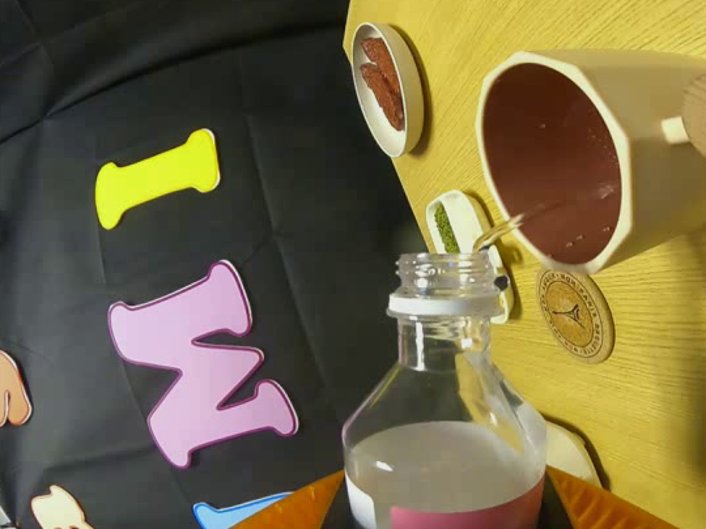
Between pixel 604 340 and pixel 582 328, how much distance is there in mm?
27

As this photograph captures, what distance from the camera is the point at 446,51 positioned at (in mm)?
372

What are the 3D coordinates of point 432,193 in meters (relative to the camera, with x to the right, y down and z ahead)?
(0.104, -0.111, 0.569)

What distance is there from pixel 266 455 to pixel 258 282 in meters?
0.339

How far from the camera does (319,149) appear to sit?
2.603 ft

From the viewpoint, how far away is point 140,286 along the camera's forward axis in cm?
73.4

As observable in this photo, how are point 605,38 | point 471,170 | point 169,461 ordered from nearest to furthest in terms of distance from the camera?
point 605,38
point 471,170
point 169,461

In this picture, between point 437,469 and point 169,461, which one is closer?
point 437,469

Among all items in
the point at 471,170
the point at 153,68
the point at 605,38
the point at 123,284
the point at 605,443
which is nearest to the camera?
the point at 605,38

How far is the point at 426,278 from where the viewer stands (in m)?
0.115

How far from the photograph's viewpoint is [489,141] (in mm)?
159

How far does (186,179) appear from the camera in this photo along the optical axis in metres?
0.782

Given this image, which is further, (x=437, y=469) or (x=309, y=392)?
(x=309, y=392)

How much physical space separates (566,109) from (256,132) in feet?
2.467

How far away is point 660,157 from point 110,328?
850 mm

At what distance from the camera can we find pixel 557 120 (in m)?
0.150

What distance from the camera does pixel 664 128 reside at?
8.6 cm

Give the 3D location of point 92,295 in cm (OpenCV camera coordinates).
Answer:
(-52.4, 5.4, 73.3)

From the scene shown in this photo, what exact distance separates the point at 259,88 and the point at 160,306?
53.4 centimetres

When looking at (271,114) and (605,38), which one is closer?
(605,38)

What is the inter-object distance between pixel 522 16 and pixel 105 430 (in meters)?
0.929

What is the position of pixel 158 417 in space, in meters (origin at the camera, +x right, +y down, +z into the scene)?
(-0.369, 0.297, 0.678)

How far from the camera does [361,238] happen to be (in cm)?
74.8
